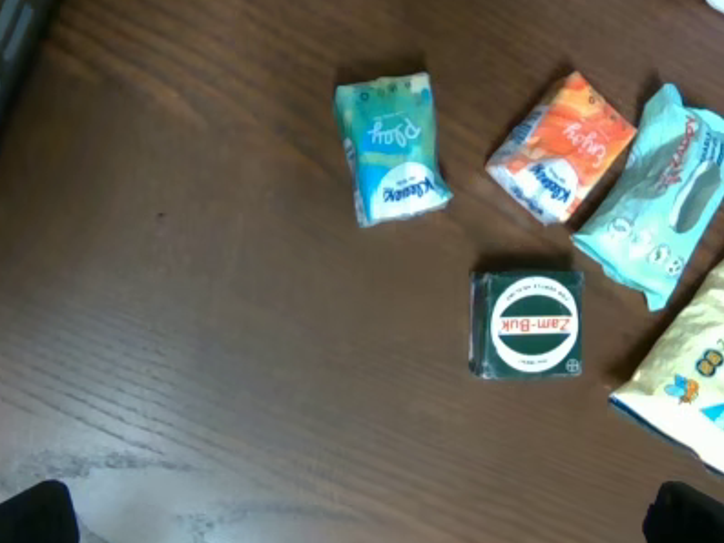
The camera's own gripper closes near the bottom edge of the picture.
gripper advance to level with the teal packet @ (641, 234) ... 26 cm
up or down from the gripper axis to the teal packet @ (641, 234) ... down
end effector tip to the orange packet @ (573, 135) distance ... 30 cm
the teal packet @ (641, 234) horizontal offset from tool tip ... 16 cm right
